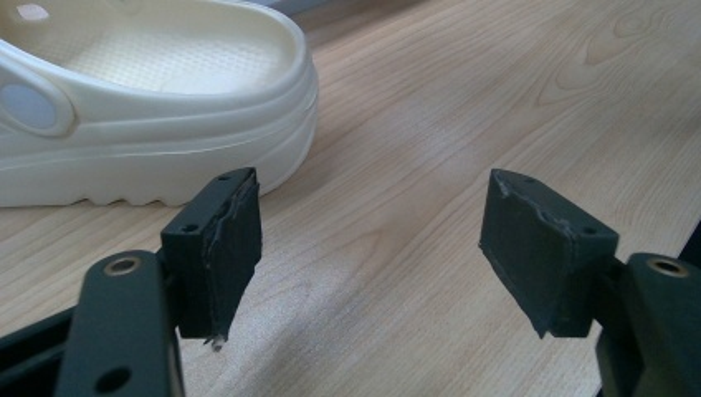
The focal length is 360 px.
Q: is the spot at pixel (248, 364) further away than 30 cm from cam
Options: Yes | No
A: No
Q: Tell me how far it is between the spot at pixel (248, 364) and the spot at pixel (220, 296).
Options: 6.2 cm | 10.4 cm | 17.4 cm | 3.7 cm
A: 6.2 cm
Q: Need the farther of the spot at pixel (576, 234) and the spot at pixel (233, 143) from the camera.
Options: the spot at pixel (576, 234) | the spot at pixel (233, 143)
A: the spot at pixel (233, 143)
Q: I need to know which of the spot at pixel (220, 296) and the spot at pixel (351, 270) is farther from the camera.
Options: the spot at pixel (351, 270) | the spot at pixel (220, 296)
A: the spot at pixel (351, 270)
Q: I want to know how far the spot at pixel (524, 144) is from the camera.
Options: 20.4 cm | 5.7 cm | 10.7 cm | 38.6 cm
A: 20.4 cm
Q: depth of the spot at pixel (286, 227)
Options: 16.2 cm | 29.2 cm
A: 16.2 cm
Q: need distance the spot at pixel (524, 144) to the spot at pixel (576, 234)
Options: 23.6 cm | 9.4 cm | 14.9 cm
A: 14.9 cm
